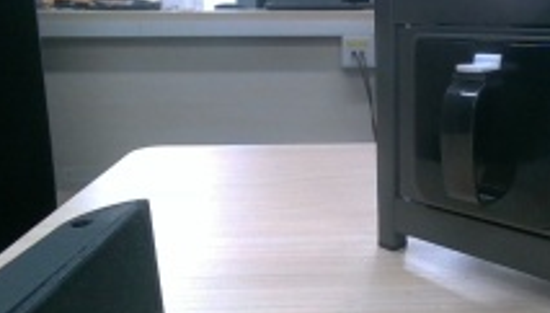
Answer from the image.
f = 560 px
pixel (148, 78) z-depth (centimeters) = 160.1
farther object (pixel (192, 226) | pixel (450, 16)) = pixel (192, 226)
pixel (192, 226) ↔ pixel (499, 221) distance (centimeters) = 17.1
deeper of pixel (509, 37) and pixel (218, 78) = pixel (218, 78)
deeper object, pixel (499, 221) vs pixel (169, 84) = pixel (169, 84)
